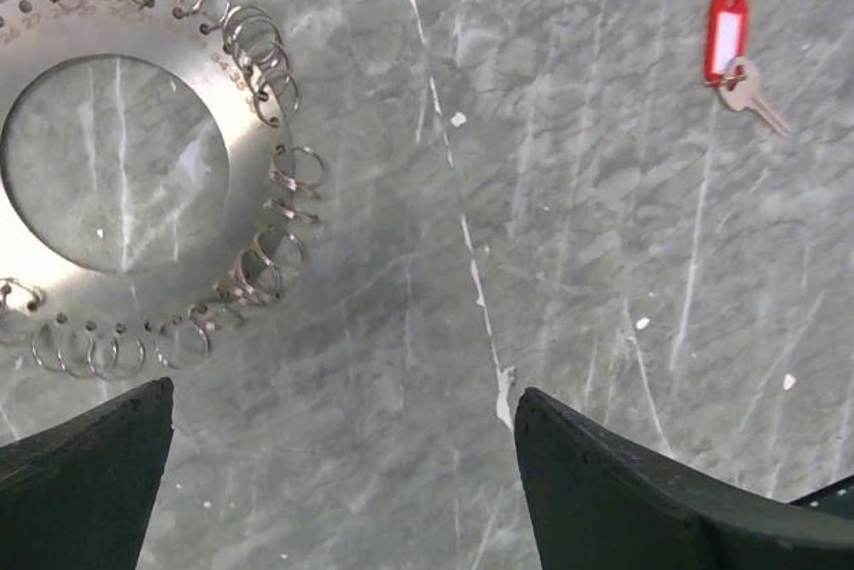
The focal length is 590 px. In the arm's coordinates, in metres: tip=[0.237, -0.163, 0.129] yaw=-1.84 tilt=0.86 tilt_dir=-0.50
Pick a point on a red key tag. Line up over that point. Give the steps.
Red key tag: at (723, 49)
Where the gripper would land: (284, 348)
Offset right in the image ~ 0.221 m
Offset up in the image ~ 0.150 m
Image right, in the arm's axes = (cos(yaw), sin(yaw)) = (cos(-1.84), sin(-1.84)) = (-0.266, -0.964)
Image up, in the arm's axes = (-sin(yaw), cos(yaw)) = (0.964, -0.266)
Move = offset right * image right + offset up * image up = 0.221 * (-0.266, -0.964) + 0.150 * (0.964, -0.266) = (0.086, -0.253) m
Goal = tip + move = (0.237, -0.163) + (0.086, -0.253) = (0.323, -0.416) m
Length of the move = sqrt(0.086**2 + (-0.253)**2) = 0.267 m
Lined up before moving (within 0.02 m)? 0.267 >= 0.02, so no
